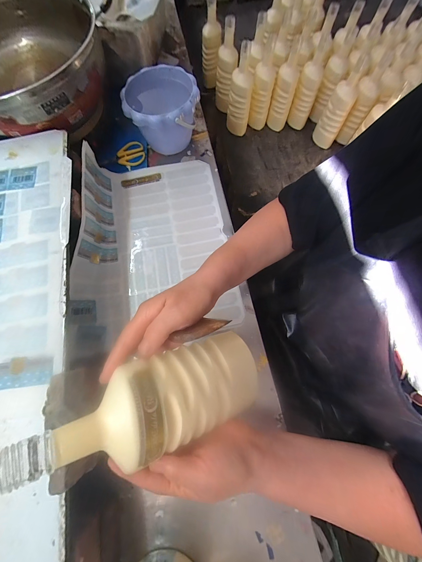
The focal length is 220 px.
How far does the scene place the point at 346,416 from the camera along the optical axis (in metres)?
0.36

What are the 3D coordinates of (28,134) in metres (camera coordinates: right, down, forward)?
(-0.325, -0.262, 0.400)

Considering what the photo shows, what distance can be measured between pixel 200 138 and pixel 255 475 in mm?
651

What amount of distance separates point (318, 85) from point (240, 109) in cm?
26.4

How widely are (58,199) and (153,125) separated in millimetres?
234

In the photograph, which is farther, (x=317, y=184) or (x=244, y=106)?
(x=244, y=106)

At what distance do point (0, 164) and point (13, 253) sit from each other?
0.18 meters

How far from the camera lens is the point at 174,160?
1.753ft

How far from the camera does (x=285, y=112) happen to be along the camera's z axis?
0.84 metres

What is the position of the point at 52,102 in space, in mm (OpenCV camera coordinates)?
(-265, -299, 375)

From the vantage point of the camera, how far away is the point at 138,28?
1.581ft

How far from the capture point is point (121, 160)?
0.53 m

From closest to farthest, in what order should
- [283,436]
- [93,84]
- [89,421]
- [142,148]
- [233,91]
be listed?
[89,421]
[283,436]
[93,84]
[142,148]
[233,91]

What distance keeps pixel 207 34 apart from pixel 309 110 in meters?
0.55

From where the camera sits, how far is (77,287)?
421mm

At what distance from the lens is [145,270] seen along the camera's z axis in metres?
0.46

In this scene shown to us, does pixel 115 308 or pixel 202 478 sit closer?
pixel 202 478

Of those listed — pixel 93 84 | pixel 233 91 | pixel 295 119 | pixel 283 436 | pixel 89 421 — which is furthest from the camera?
pixel 295 119

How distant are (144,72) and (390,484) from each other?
2.554 feet

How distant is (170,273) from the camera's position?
458mm

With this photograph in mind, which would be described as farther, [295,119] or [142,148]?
[295,119]

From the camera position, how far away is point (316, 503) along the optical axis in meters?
0.25

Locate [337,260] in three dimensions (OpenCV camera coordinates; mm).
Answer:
(153, -25, 272)
